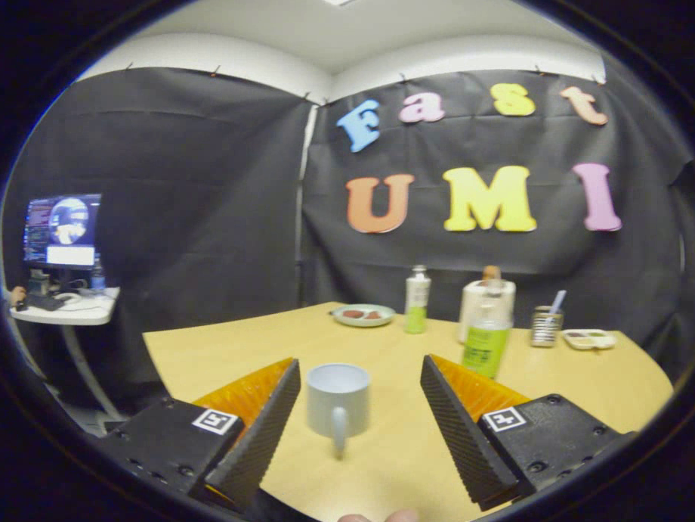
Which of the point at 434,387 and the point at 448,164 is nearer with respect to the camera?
the point at 434,387

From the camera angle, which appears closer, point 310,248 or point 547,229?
point 547,229

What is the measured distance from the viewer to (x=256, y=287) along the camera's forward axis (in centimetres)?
109.3

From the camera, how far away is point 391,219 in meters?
1.011

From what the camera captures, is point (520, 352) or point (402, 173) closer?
point (520, 352)

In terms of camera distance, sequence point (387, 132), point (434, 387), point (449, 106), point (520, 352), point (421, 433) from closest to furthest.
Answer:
1. point (434, 387)
2. point (421, 433)
3. point (520, 352)
4. point (449, 106)
5. point (387, 132)

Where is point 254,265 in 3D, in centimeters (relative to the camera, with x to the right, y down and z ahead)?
(-43.5, 2.1, 108.7)

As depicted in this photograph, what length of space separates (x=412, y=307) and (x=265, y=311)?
76.9 cm

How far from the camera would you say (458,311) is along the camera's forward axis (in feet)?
2.645

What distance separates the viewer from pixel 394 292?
98.1 centimetres

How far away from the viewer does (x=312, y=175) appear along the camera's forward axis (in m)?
1.261

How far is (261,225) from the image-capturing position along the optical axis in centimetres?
110.4

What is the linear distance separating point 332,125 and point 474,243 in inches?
45.15

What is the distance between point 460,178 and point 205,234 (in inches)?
41.81

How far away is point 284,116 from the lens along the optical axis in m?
1.096

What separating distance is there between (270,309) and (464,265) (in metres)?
0.913

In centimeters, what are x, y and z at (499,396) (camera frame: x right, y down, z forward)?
(6.6, 6.9, 7.5)

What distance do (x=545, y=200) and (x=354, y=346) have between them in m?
0.812

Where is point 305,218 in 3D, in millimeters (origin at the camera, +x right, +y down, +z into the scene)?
(-227, -263, 1280)

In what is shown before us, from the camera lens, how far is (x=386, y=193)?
3.375 feet

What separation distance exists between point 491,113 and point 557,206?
1.711 feet

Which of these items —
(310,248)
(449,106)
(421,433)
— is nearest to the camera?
(421,433)

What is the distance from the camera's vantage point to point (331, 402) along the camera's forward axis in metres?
0.201
